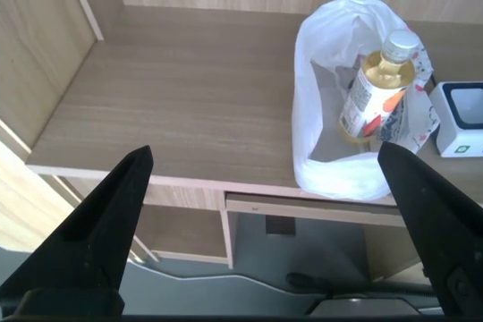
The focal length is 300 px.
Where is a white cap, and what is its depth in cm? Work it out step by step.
Position in the image: (401, 44)
Edge pixels: (390, 61), (409, 30)
Span in pixels = sqrt((409 - 390)^2 + (61 - 30)^2) = 36 px
Actual span: about 4.2 cm
Depth = focal length * actual span / span in pixels = 300 * 4.2 / 36 = 35.0 cm
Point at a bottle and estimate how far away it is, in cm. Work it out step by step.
Position in the image: (386, 72)
Edge pixels: (348, 133), (413, 33)
Span in pixels = sqrt((413 - 348)^2 + (133 - 33)^2) = 119 px
Actual span: about 16.2 cm
Depth = focal length * actual span / span in pixels = 300 * 16.2 / 119 = 40.8 cm
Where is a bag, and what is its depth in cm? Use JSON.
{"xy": [343, 32], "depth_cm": 50.8}
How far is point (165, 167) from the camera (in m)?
0.447
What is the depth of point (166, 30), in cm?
63.7
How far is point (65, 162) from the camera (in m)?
0.453
